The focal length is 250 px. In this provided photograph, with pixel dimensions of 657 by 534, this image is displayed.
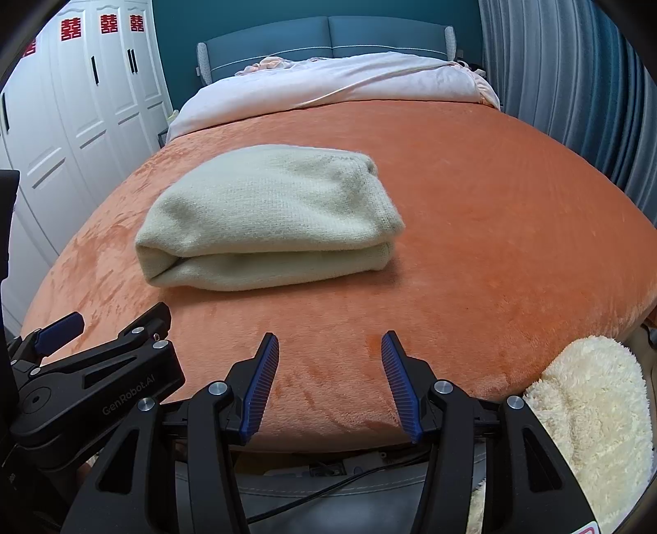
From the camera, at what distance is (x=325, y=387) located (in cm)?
16.8

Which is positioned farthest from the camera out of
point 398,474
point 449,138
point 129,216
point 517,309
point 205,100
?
point 205,100

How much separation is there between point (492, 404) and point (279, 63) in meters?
1.868

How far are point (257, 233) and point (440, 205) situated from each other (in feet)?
0.771

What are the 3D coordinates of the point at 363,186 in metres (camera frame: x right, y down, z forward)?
(0.028, -0.075, 0.201)

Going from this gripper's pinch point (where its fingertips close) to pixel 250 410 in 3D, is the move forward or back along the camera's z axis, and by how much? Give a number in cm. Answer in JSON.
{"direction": "back", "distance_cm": 6.0}

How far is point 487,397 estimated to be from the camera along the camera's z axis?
0.149 meters

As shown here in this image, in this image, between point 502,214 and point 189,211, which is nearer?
point 189,211

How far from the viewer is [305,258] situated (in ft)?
0.705

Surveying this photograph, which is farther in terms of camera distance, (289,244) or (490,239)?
(490,239)

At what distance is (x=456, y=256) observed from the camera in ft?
0.773

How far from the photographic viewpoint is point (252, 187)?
8.10 inches

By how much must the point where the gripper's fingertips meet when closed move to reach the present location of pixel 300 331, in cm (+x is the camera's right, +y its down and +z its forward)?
(-2.4, 0.6, 6.6)

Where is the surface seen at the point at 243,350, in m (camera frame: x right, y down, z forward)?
(-0.068, 0.058, 0.186)

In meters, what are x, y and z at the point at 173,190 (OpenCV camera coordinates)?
(-0.147, -0.081, 0.197)

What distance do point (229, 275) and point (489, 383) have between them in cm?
23.3

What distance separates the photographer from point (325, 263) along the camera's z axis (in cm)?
21.6

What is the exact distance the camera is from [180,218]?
0.637 feet

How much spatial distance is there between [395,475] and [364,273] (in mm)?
179

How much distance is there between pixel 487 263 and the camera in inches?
8.88

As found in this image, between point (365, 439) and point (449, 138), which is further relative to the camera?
point (449, 138)

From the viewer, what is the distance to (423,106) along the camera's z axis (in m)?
0.847

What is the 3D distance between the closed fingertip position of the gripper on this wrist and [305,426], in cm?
7.9

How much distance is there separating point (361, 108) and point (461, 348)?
924 mm

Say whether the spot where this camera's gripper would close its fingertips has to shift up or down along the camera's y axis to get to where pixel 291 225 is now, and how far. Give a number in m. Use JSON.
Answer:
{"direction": "up", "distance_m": 0.076}

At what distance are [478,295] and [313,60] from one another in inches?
73.50

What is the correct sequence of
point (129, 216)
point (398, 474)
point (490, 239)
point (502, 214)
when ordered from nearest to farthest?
point (398, 474)
point (490, 239)
point (502, 214)
point (129, 216)
